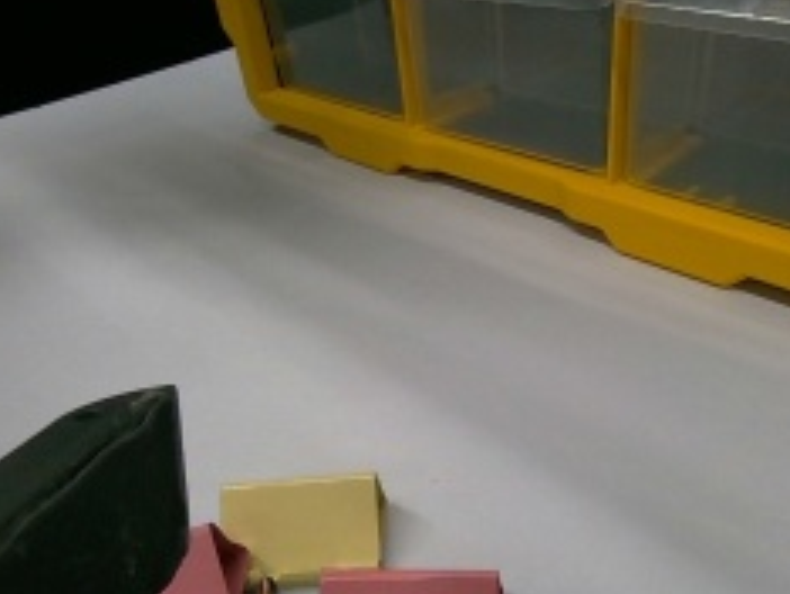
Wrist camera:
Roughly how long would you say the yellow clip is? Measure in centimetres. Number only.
3.8
